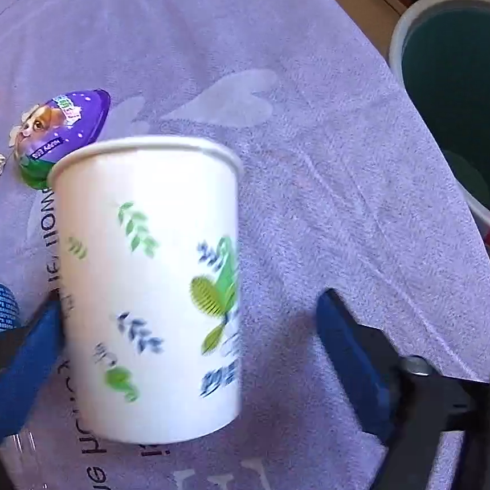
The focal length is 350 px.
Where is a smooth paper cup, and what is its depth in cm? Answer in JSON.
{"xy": [150, 285], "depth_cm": 8.8}
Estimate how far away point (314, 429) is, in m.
0.104
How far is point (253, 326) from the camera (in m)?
0.126
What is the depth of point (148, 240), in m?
0.088
